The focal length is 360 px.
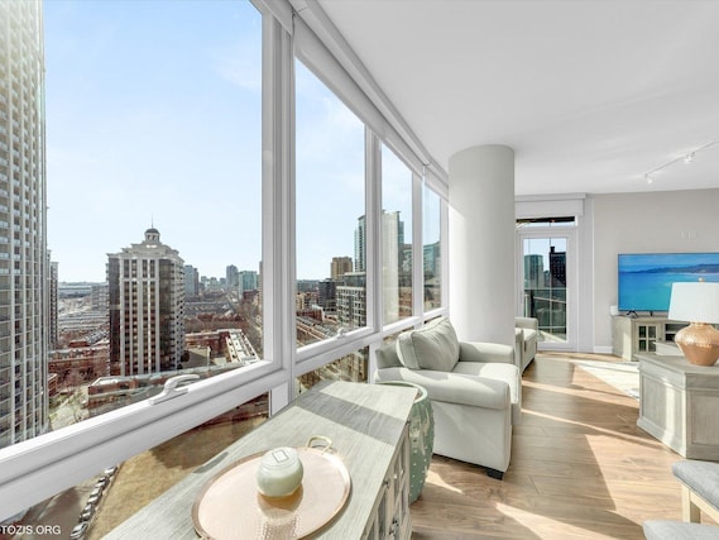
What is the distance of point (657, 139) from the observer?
11.3 ft

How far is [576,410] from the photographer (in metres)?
3.22

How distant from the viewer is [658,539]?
43.2 inches

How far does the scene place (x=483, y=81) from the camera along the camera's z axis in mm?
2438

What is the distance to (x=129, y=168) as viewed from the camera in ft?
3.96

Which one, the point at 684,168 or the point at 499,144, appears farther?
the point at 684,168

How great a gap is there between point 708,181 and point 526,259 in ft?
8.50

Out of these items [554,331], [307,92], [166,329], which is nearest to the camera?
[166,329]

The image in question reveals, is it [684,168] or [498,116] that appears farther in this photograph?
[684,168]

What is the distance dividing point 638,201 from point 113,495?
7.01m

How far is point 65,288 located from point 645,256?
6.81 metres

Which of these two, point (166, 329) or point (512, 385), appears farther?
point (512, 385)

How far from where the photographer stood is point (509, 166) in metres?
3.56

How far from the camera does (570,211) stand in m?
5.72

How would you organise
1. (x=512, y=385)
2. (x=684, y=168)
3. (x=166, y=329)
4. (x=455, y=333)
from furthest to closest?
(x=684, y=168)
(x=455, y=333)
(x=512, y=385)
(x=166, y=329)

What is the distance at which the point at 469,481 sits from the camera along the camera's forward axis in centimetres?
215

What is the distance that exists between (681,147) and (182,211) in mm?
4722

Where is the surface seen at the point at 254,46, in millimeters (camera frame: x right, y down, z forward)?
(-503, -1080, 1759)

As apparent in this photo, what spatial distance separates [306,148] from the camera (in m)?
2.17

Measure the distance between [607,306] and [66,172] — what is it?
262 inches

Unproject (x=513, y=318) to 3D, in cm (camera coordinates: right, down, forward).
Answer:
(154, 48, 353)

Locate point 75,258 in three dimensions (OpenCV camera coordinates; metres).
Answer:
(-0.82, -0.03, 1.08)

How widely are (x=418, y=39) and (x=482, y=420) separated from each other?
227cm
